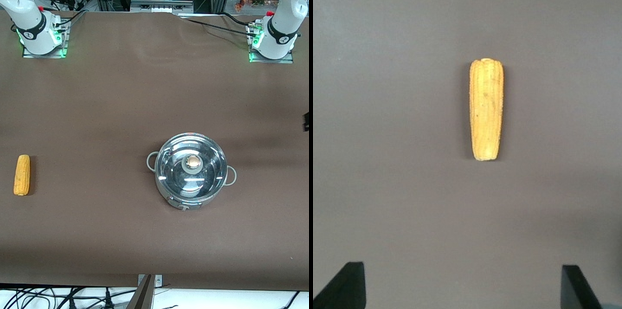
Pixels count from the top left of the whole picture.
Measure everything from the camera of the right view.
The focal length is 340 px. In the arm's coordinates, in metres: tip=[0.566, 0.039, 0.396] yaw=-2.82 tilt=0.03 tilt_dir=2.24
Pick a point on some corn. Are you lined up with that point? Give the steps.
Corn: at (486, 110)
Where the gripper would land: (476, 154)
Offset right in the image ≈ 0.016 m
Offset up in the image ≈ 0.068 m
Image right, in the arm's axes = (cos(yaw), sin(yaw)) = (cos(-2.82), sin(-2.82)) = (-0.949, -0.316)
Image up, in the arm's axes = (-sin(yaw), cos(yaw)) = (0.316, -0.949)
Move = offset right × image right + offset up × image up = 0.016 × (-0.949, -0.316) + 0.068 × (0.316, -0.949) = (0.006, -0.070) m
New position = tip + move = (0.566, 0.039) + (0.006, -0.070) = (0.572, -0.031) m
Distance to move = √(0.006² + (-0.070)²) = 0.070 m
Lined up (within 0.02 m)? 0.070 ≥ 0.02, so no
